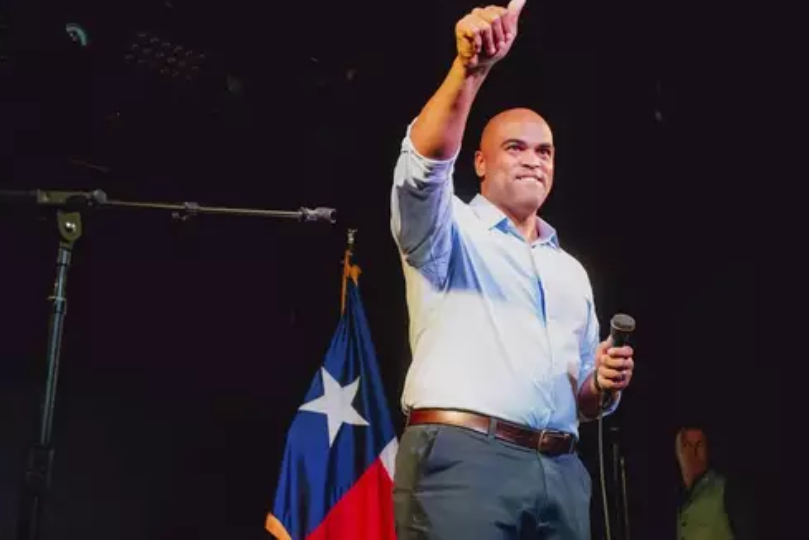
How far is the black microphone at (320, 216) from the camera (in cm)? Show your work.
Edge pixels: (300, 213), (335, 216)
Physical span across the line of sight ≈ 11.9 cm
Span in pixels = √((335 - 300)² + (216 - 213)²) = 35 px
Focal length ≈ 910 px
Distance from the camera = focal length · physical span / span in pixels = 910 · 11.9 / 35 = 309.4 cm
